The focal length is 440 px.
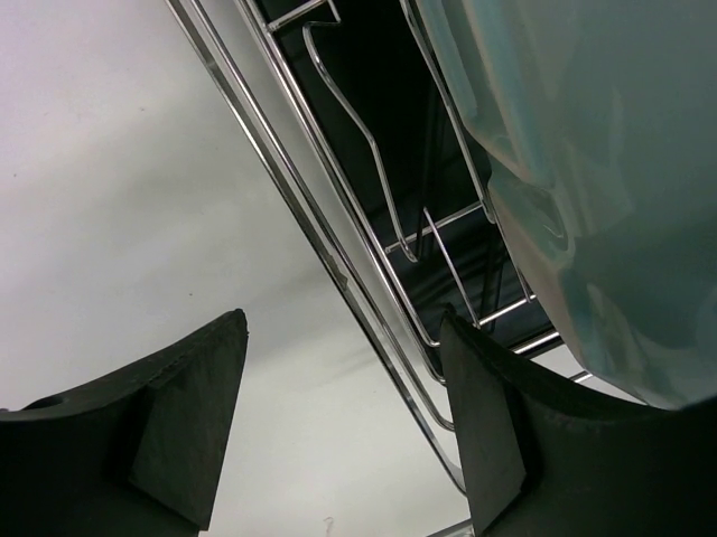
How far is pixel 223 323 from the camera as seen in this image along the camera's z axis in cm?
12.9

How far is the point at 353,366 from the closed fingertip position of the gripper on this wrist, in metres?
0.16

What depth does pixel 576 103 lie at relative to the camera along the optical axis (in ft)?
0.28

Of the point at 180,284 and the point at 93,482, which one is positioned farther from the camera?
the point at 180,284

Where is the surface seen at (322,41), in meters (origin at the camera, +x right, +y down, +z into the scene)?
(-0.018, -0.099, 0.189)

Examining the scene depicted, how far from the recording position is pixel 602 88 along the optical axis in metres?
0.08

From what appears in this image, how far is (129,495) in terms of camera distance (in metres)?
0.07

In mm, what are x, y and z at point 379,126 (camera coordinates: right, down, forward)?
(8, -70, 215)

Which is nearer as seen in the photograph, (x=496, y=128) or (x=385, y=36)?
(x=496, y=128)

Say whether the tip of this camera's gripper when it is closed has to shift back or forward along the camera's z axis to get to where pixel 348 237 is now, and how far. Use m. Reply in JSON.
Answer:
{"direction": "forward", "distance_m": 0.118}

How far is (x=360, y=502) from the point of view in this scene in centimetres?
35.1

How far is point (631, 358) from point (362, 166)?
15.2 centimetres

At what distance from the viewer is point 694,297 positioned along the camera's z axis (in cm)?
9.0

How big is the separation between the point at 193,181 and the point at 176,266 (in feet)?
0.18

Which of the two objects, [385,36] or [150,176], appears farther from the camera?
[150,176]

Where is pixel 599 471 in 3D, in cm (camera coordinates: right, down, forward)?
(2.9, 2.4, 5.2)

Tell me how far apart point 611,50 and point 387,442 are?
30.6 cm

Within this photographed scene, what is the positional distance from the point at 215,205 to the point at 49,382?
0.542ft

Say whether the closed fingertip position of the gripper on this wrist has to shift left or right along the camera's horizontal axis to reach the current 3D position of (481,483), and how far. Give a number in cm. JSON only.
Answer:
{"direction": "right", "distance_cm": 3.4}

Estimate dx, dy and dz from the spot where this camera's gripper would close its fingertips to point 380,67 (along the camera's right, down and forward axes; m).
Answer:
(0.015, -0.111, 0.051)

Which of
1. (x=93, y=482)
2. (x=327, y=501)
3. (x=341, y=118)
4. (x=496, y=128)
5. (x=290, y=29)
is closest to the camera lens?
(x=93, y=482)

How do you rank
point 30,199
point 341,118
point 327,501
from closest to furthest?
point 341,118
point 30,199
point 327,501

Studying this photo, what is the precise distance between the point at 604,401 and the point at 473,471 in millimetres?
44

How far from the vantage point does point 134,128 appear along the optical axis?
23.3 cm

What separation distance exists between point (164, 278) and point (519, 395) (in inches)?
9.40

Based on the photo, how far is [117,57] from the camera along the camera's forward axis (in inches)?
8.66

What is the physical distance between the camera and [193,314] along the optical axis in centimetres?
27.6
